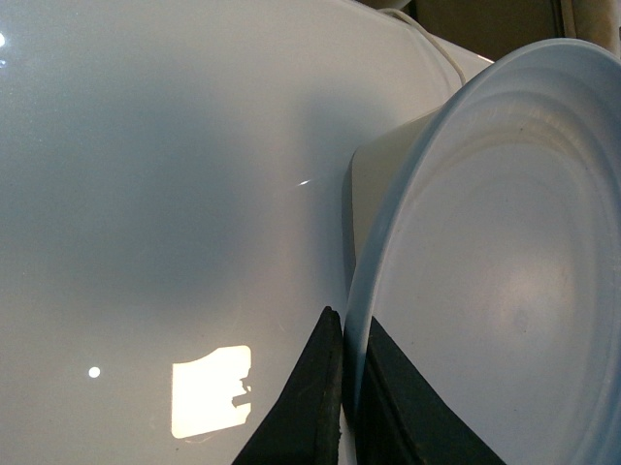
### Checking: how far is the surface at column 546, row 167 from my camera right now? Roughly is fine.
154 mm

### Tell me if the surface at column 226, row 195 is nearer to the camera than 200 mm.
no

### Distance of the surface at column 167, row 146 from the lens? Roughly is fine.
353 mm

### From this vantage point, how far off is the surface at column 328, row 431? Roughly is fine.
63 mm

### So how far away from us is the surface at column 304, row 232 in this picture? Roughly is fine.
413 mm

